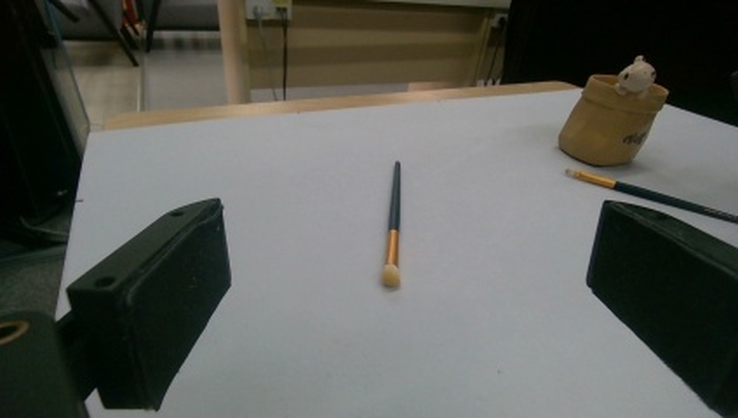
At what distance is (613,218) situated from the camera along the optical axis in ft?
0.281

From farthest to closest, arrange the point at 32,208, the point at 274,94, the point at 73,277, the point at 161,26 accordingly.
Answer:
the point at 161,26 → the point at 274,94 → the point at 32,208 → the point at 73,277

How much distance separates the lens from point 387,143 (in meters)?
0.389

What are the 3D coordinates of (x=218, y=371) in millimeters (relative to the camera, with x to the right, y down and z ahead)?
(-68, 74, 171)

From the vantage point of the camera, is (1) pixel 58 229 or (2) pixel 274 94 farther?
(2) pixel 274 94

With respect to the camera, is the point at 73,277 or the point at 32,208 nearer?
the point at 73,277

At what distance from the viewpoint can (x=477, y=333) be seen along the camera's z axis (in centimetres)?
20.2

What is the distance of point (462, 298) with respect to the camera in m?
0.221

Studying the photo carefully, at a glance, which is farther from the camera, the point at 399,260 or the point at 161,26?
the point at 161,26

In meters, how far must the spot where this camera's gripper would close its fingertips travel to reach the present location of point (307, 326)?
0.110

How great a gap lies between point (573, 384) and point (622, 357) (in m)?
0.037

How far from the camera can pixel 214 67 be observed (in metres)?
2.931

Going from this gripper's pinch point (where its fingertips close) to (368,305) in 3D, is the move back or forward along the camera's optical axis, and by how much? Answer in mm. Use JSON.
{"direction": "forward", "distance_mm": 99}

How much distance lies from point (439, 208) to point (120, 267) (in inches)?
10.05

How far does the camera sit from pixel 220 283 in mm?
92

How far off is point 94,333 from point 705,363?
4.02 inches

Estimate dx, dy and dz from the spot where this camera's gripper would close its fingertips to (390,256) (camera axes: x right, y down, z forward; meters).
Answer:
(0.004, 0.027, 0.124)

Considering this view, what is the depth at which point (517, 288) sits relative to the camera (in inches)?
9.15

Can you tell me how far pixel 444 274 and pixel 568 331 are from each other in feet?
0.244

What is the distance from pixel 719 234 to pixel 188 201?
42.1 centimetres

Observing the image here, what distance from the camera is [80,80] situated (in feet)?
7.966

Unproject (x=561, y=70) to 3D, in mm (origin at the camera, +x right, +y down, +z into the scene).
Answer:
(700, -505, 1366)

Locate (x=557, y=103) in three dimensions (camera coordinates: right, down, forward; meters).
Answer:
(0.286, -0.160, 0.570)

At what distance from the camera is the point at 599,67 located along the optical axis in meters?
1.223

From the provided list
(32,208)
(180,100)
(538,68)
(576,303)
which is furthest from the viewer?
(180,100)

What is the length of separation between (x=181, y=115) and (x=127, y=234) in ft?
0.836

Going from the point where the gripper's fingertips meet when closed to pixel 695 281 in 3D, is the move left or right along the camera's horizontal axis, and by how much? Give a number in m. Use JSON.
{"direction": "right", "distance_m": 0.048}
